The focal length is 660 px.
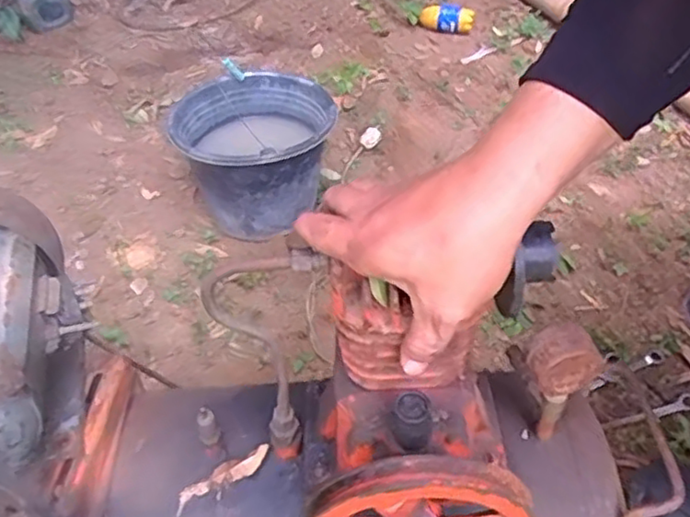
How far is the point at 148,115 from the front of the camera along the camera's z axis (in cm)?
143.7

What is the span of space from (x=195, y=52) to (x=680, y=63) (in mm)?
1443

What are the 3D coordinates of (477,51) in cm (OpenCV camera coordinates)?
(31.3, -49.4, 156.1)

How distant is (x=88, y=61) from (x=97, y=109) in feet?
0.680

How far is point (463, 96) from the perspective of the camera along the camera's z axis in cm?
145.0

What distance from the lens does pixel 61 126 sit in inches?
54.75

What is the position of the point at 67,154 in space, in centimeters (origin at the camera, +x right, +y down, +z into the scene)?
(-58.1, -21.8, 134.7)

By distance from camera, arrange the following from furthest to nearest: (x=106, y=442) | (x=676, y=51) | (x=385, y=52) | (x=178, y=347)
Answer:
1. (x=385, y=52)
2. (x=178, y=347)
3. (x=106, y=442)
4. (x=676, y=51)

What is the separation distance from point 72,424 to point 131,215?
0.726 metres

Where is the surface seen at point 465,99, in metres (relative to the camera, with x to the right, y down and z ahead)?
(0.264, -0.349, 1.447)

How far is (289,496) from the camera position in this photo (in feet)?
1.883

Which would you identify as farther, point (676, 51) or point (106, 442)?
point (106, 442)

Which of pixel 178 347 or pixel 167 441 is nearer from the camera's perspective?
pixel 167 441

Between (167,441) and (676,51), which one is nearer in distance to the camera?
(676,51)

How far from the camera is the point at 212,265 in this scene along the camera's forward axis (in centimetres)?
112.8

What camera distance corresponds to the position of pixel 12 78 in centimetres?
148.5

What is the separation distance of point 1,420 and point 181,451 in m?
0.186

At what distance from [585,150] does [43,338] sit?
40.7 centimetres

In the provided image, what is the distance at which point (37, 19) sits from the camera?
1.627 metres

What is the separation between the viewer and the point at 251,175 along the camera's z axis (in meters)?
1.045

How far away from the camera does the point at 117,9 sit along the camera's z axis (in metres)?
1.786

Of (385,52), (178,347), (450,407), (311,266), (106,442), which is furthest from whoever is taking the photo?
(385,52)

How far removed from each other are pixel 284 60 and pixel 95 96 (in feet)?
1.492
